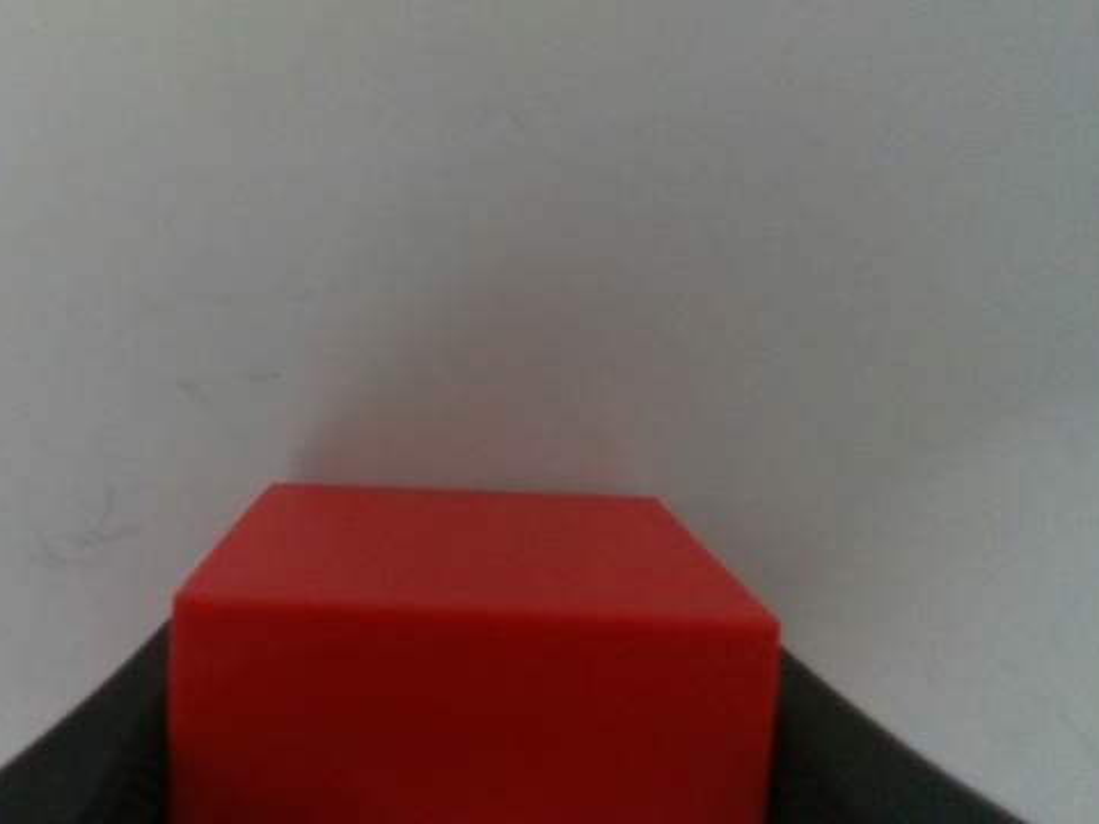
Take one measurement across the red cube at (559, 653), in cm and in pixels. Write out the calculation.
Actual size ≈ 5.4 cm
Edges: (170, 653), (779, 653)
Apparent size = 779 - 170 = 609 px
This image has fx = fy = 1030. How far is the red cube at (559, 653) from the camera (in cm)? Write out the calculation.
Depth = focal length · actual size / apparent size = 1030 · 5.4 / 609 = 9.1 cm
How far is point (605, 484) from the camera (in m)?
0.150
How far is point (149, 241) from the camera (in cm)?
15.0
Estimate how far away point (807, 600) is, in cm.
15.1
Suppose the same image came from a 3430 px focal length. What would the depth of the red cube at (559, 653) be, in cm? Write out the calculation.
Depth = focal length · actual size / apparent size = 3430 · 5.4 / 609 = 30.4 cm
